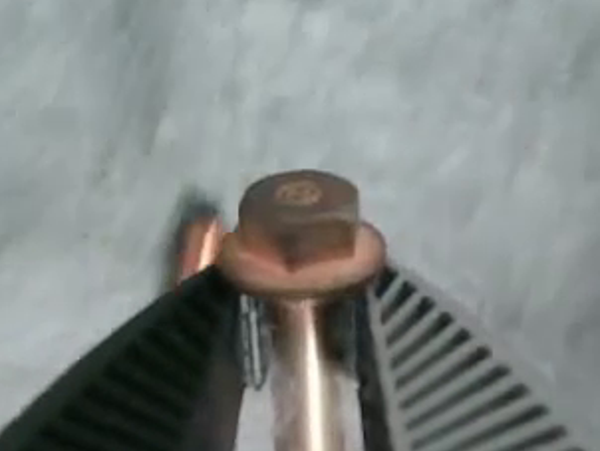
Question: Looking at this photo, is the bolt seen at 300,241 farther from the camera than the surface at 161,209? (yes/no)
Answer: No.

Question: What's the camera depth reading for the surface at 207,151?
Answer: It's 7.7 in away.

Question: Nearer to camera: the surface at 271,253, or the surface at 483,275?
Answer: the surface at 271,253

